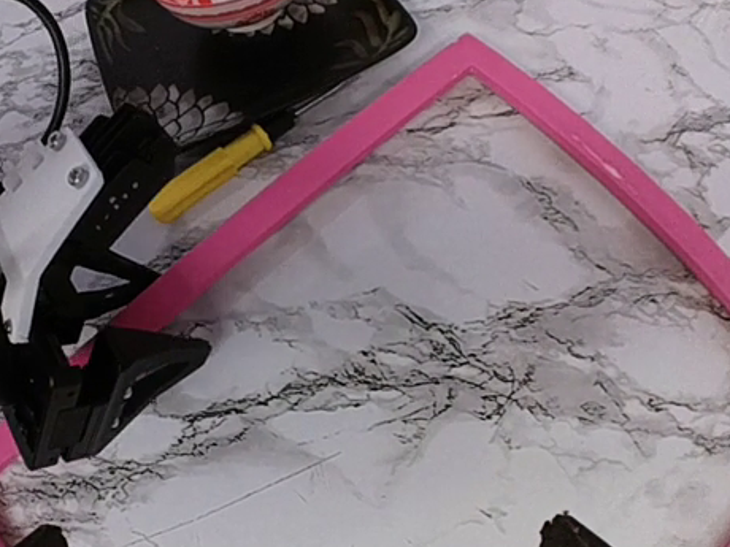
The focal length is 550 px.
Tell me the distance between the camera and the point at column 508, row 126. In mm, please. It's roughly 317 mm from the lens.
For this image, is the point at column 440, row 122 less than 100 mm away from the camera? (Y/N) N.
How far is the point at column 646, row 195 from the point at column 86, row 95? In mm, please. About 379 mm, straight-line.
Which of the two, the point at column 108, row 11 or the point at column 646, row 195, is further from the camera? the point at column 108, row 11
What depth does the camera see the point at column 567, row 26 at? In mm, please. 343 mm from the camera.
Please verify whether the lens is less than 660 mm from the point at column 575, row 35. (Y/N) Y.
